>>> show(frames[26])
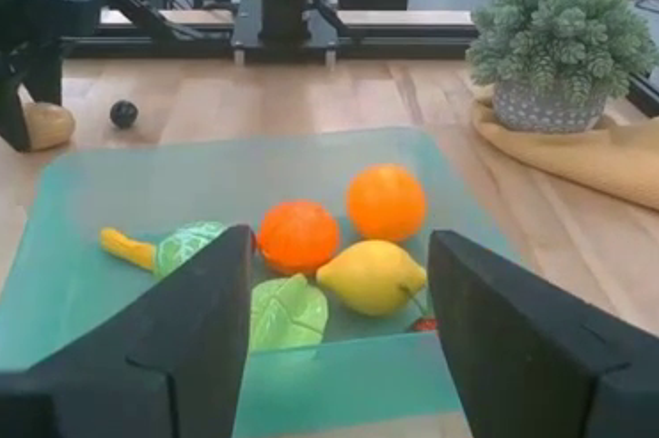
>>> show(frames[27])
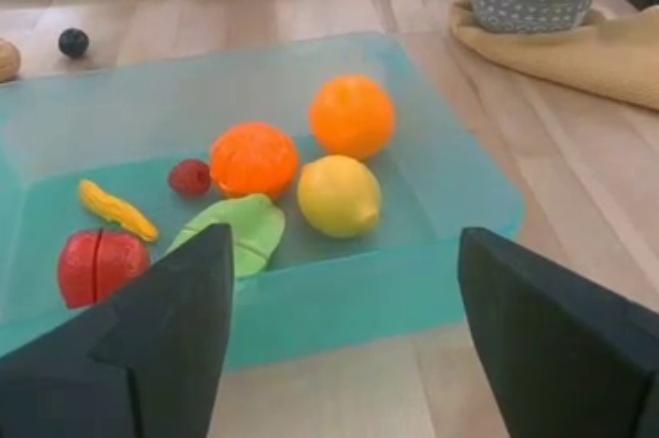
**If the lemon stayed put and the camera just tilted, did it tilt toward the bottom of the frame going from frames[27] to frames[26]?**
no

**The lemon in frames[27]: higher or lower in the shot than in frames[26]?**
higher

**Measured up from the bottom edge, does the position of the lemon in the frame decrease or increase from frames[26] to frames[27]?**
increase

